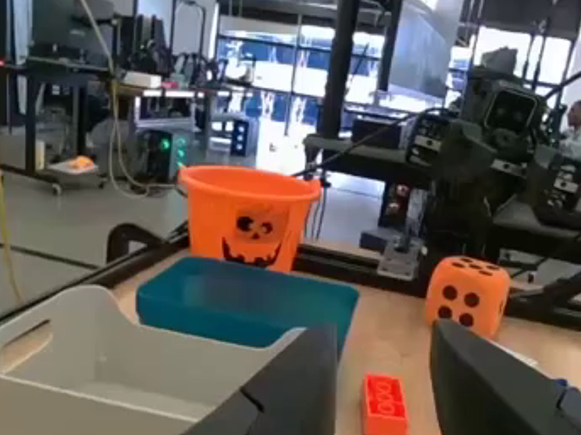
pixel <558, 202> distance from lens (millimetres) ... 554
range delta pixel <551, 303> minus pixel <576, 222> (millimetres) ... -280
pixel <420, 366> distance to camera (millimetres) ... 539
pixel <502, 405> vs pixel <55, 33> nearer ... pixel <502, 405>
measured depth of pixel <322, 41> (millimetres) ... 4827
